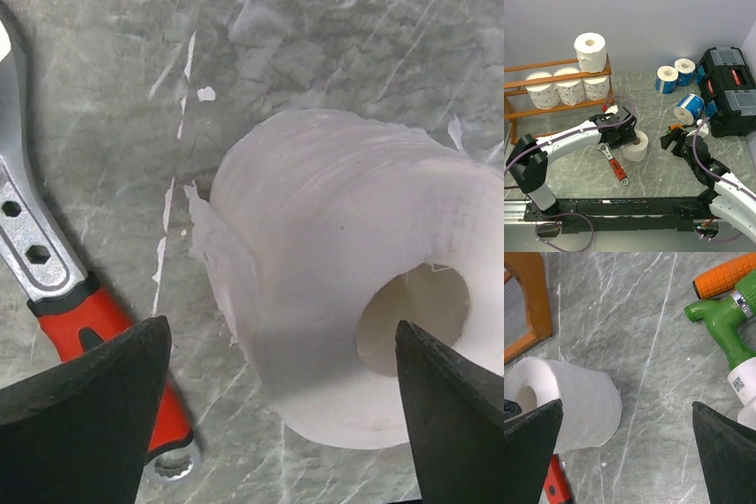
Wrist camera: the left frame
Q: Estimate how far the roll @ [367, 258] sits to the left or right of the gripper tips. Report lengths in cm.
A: Probably 2.4 centimeters to the right.
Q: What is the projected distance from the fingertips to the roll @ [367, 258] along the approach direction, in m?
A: 0.008 meters from the fingertips.
